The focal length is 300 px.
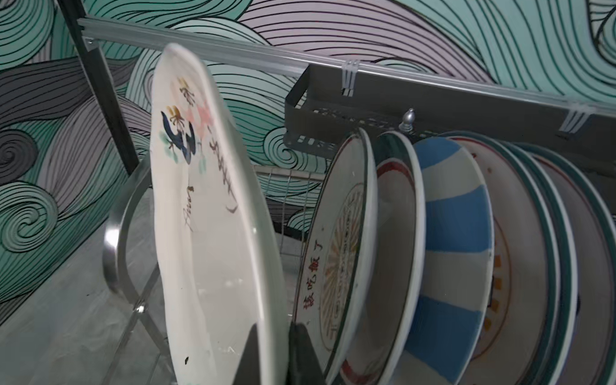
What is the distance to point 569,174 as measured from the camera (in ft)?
0.639

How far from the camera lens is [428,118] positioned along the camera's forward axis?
0.446m

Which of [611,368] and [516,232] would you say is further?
[516,232]

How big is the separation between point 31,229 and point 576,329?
816 mm

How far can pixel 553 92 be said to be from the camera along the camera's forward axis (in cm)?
41.7

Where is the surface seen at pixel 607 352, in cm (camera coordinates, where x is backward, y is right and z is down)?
(-16.3, 13.8, 6.9)

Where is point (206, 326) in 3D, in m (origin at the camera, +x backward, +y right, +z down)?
(-0.167, -0.056, 0.068)

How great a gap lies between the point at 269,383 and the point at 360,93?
0.429 metres

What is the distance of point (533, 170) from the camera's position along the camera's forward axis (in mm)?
196

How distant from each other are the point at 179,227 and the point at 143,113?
59.1cm

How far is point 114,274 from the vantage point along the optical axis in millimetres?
223

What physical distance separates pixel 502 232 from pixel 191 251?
0.189m

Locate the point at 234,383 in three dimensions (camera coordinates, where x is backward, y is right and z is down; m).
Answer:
(-0.071, -0.017, 0.040)

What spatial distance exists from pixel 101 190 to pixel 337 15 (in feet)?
2.225

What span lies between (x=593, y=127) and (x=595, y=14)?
0.393ft

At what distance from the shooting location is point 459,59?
42.0 centimetres

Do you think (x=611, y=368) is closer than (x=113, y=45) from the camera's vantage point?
Yes

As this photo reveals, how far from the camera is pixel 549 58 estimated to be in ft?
1.288

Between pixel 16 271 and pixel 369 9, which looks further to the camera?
pixel 16 271

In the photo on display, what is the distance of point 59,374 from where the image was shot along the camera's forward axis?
1.607 feet

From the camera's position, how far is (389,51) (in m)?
0.438

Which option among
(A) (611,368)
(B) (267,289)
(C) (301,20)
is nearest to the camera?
(B) (267,289)

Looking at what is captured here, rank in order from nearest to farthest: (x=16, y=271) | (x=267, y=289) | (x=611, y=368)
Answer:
(x=267, y=289) → (x=611, y=368) → (x=16, y=271)
